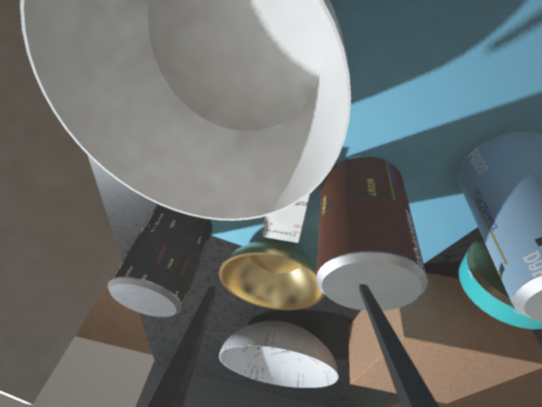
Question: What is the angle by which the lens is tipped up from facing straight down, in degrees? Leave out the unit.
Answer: 46

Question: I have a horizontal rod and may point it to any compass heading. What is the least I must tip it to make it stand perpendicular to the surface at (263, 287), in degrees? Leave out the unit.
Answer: 37

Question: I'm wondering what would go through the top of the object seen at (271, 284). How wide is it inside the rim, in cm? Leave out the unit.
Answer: 12.4

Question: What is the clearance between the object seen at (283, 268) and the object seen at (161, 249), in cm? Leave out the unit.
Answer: 2.5

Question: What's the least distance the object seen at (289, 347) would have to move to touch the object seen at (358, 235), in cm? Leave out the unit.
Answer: 26.3

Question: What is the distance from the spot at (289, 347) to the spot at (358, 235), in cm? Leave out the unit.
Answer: 33.4

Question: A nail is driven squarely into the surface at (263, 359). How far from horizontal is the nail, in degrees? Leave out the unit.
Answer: 42

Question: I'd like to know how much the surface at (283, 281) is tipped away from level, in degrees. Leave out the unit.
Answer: 46

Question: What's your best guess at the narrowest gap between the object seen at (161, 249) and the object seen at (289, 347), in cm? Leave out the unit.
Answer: 19.9

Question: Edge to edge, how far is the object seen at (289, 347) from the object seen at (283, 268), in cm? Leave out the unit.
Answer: 9.3

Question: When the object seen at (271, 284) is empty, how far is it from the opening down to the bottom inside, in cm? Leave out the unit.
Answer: 3.9

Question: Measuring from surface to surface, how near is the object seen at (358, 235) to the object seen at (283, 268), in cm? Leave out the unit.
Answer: 5.6

